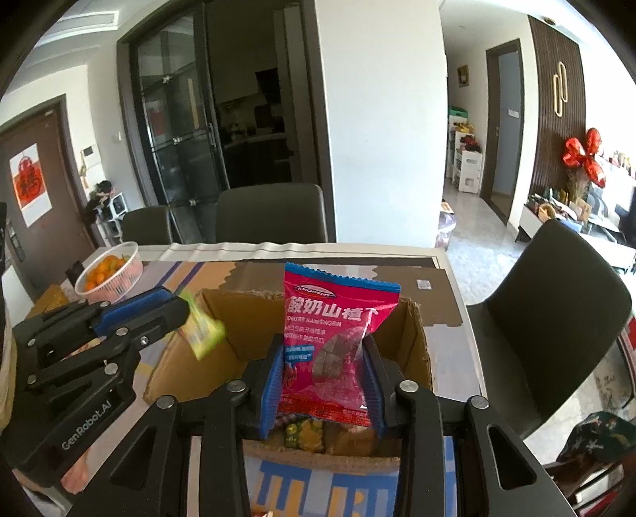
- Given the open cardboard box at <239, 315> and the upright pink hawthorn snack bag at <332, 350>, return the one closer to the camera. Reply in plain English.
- The upright pink hawthorn snack bag, by the look of it.
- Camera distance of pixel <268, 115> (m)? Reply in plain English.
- Around 2.96 meters.
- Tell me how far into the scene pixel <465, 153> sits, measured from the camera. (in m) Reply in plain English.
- Approximately 2.54 meters.
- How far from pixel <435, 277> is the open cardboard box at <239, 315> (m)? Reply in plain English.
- ~0.39 meters
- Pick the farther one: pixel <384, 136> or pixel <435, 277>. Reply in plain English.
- Pixel <384, 136> is the farther one.
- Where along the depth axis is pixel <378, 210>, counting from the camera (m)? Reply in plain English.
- Estimated at 1.30 meters.
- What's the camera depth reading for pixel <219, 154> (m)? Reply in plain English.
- Looks like 1.36 meters.
